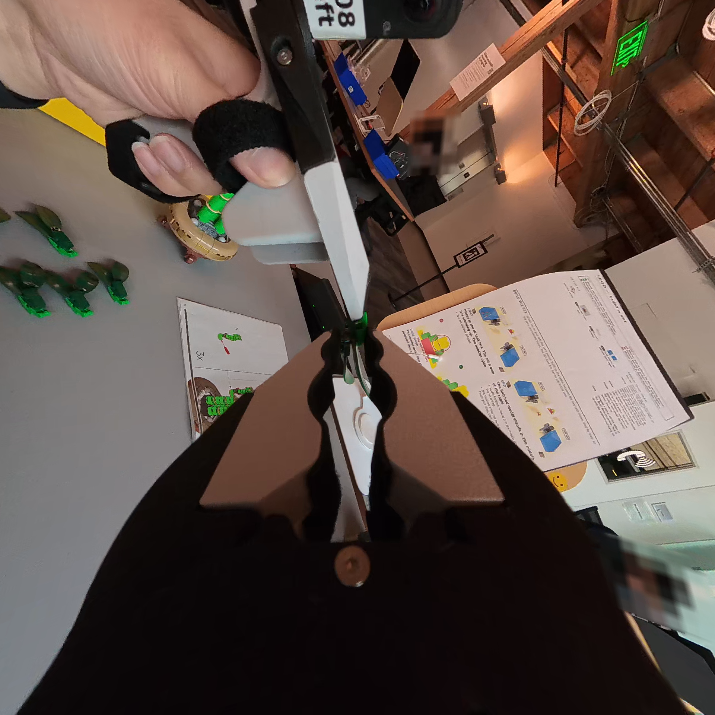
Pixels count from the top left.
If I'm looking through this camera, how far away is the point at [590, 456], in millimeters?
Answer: Approximately 416 millimeters.
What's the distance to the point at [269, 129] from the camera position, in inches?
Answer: Approximately 4.7 inches.
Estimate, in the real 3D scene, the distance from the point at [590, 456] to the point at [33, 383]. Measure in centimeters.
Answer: Approximately 62.5 centimeters.
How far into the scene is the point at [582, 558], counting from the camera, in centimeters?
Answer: Approximately 5.5 centimeters.
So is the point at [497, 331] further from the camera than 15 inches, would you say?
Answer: Yes.
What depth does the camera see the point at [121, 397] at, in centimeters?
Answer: Approximately 29.4 centimeters.
